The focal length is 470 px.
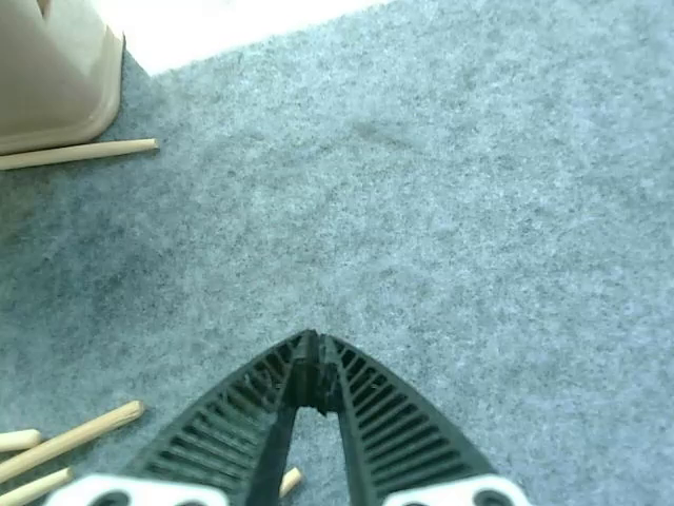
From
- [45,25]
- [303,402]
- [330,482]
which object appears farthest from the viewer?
[45,25]

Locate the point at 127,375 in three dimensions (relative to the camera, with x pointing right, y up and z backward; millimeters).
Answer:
(-76, -42, -163)

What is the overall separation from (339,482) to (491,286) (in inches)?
3.21

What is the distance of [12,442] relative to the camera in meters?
0.154

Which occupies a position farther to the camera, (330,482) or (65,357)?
(65,357)

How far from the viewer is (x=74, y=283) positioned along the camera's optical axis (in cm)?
17.8

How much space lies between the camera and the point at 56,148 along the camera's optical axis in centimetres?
20.1

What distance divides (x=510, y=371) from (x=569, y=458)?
0.030m

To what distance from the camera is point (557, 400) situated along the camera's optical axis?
0.496ft

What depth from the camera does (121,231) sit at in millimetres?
184

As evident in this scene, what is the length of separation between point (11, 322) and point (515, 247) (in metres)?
0.186

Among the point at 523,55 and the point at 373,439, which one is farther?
the point at 523,55

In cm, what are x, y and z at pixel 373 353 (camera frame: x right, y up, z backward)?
(0.8, -3.4, -16.1)

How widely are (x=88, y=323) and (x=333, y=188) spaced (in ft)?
0.334

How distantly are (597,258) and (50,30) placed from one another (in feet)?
0.691

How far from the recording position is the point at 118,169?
0.196 meters

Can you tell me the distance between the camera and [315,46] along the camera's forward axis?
21.3 cm

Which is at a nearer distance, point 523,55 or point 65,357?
point 65,357

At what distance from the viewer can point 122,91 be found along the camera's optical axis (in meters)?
0.211

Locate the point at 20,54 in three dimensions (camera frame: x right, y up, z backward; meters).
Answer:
(-0.114, 0.069, -0.164)

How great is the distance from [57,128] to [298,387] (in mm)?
159

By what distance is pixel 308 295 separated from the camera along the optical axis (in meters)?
0.170

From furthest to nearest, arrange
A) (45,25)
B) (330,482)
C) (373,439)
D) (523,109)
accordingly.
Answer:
(523,109) > (45,25) > (330,482) > (373,439)
